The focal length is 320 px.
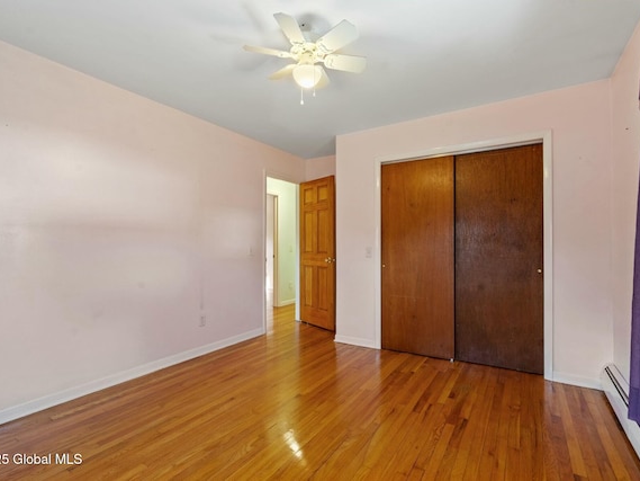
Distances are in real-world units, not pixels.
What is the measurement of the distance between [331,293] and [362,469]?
266cm

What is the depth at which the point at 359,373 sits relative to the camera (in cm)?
284

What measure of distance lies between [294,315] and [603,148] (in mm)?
4220

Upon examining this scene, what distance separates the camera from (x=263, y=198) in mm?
4143

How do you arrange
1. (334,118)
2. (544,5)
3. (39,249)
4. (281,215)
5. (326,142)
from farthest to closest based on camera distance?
(281,215), (326,142), (334,118), (39,249), (544,5)

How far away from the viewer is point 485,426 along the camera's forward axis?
1990 millimetres

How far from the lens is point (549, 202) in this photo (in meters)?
2.64

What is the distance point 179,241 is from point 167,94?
1320 millimetres

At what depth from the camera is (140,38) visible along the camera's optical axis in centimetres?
204

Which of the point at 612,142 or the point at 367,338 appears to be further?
the point at 367,338

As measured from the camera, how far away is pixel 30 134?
224 centimetres

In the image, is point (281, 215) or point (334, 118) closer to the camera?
point (334, 118)

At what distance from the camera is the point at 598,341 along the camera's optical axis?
2.48 metres

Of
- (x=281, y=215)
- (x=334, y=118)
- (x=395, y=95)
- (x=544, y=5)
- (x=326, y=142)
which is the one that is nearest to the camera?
(x=544, y=5)

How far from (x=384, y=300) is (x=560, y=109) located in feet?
7.67

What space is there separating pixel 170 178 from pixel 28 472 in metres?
2.26

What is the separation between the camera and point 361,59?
188 cm

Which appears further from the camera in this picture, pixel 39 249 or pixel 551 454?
pixel 39 249

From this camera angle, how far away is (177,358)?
123 inches

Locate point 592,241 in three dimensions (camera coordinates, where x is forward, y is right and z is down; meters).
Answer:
(2.50, 2.16, 0.01)

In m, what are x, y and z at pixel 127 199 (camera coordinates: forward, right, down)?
(2.76, -1.62, -0.34)

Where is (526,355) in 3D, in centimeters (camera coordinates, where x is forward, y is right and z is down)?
(280, 183, 101)

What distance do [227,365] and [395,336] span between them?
1.73 metres
